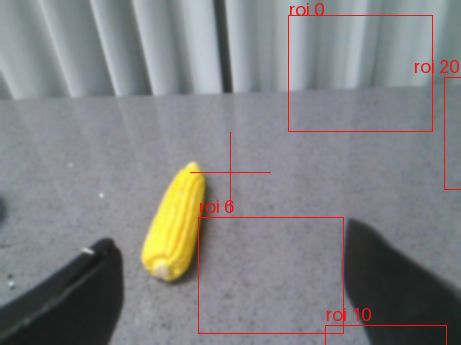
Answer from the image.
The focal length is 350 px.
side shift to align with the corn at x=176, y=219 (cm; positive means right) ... -5.7
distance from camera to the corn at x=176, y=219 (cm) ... 36.4
